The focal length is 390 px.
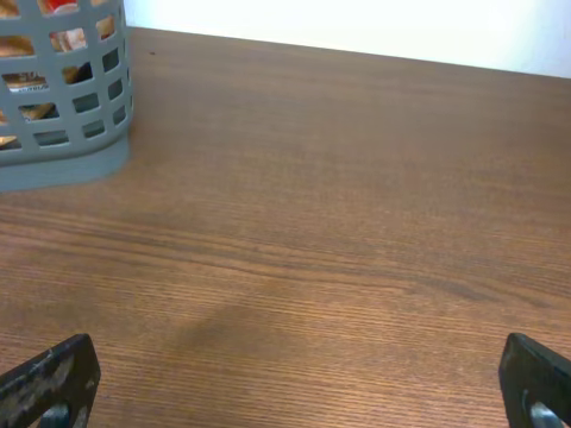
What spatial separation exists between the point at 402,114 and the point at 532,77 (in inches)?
10.39

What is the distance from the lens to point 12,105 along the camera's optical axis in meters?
0.267

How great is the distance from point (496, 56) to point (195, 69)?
43.1 cm

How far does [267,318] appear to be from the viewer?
0.818 ft

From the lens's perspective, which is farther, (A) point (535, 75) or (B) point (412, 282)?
(A) point (535, 75)

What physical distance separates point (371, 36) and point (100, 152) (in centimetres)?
41.4

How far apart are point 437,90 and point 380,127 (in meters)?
0.137

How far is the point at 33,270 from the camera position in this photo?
26.7 cm

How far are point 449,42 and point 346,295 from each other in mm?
455

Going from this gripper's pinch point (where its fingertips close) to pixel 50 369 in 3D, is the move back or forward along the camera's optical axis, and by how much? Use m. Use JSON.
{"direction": "back", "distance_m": 0.019}

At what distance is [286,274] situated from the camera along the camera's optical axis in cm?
27.5

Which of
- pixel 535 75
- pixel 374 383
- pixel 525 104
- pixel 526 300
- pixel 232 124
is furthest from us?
pixel 535 75

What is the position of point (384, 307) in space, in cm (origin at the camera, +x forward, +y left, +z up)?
(25.9, -6.8, -6.4)

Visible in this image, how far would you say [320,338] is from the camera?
0.241 metres

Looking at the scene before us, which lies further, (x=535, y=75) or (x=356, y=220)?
(x=535, y=75)

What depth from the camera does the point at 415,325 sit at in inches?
9.87

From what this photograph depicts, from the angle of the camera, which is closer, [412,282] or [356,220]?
[412,282]

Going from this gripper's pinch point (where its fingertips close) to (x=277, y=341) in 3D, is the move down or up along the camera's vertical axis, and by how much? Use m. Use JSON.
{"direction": "down", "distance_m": 0.044}

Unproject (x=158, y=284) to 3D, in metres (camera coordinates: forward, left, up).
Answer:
(0.263, 0.085, -0.048)

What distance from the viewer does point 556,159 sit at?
398 mm

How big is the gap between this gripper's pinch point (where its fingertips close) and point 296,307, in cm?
16.4

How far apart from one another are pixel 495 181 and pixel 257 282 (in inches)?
10.07

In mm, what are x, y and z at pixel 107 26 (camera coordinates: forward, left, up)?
(277, 126, 133)

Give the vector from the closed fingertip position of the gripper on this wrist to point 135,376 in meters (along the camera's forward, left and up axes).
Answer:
(0.125, 0.088, -0.057)

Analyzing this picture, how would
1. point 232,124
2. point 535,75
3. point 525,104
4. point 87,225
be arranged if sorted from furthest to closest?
point 535,75 > point 525,104 > point 232,124 > point 87,225

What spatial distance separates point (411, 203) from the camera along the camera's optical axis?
33.5cm

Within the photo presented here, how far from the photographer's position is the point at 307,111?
435 millimetres
